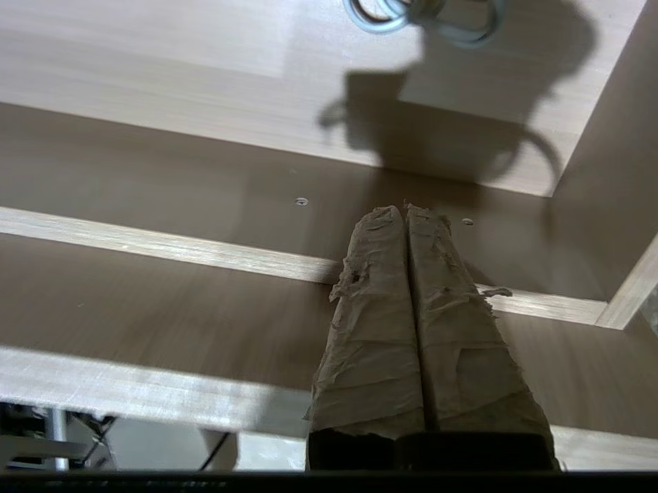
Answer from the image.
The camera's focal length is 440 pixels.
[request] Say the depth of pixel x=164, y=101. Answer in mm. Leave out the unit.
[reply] 329
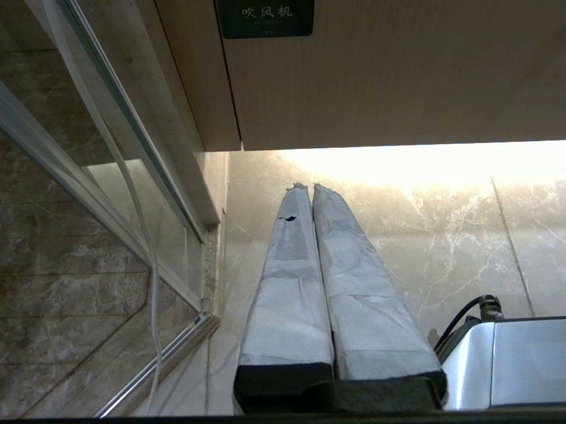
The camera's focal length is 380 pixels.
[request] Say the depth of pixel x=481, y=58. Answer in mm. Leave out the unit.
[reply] 438
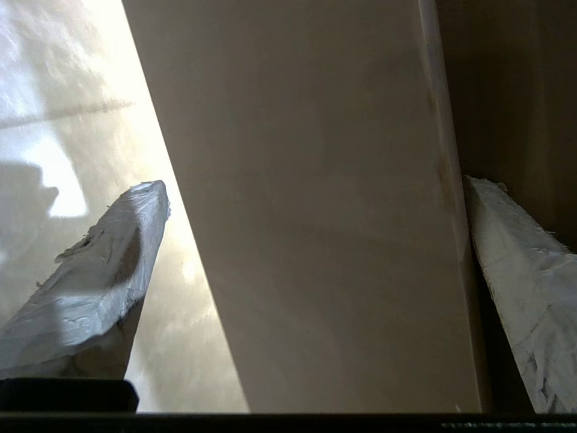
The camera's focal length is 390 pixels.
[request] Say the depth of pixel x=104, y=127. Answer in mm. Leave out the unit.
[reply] 469
